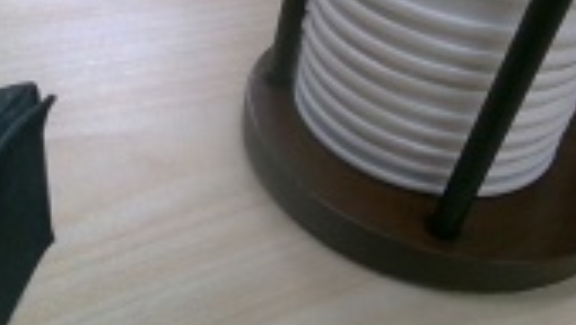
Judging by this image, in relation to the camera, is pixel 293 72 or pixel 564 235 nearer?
pixel 564 235

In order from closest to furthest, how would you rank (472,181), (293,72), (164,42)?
(472,181) → (293,72) → (164,42)

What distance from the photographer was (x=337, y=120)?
0.181 meters

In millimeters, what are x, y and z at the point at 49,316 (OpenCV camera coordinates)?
(-49, 31, 152)

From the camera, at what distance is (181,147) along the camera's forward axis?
0.198 metres

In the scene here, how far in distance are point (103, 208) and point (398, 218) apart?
0.228 feet

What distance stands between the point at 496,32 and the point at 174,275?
87mm

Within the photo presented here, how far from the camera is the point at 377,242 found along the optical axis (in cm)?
16.9

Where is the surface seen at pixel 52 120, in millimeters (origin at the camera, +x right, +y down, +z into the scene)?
(-64, -12, 198)

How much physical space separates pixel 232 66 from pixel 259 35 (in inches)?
0.90

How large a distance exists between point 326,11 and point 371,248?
0.056m

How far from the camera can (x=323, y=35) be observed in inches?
6.91

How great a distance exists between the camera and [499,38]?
153 millimetres

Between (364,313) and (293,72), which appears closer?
(364,313)

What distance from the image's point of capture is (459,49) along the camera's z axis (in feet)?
0.510

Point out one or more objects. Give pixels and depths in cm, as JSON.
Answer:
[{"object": "cup holder", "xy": [411, 225], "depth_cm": 17.2}]

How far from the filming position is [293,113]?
7.69 inches

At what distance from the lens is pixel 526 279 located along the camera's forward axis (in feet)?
0.569
